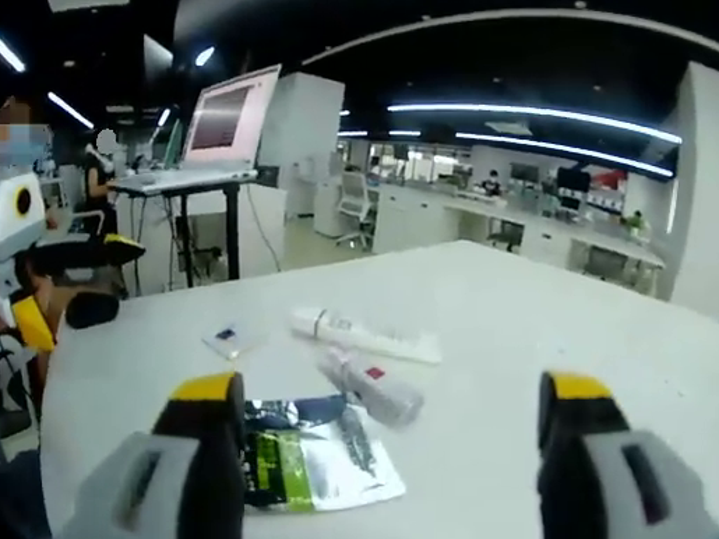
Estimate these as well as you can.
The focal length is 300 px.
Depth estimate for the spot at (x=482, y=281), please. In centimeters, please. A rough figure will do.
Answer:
62 centimeters
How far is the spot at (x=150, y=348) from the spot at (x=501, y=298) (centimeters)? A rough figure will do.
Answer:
59 centimeters
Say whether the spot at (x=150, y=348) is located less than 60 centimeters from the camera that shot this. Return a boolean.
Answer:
True
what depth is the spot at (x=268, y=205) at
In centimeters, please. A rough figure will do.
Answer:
195 centimeters
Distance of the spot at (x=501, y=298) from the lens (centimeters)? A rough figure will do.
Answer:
53 centimeters
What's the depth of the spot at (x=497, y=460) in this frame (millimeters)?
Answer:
187 millimeters
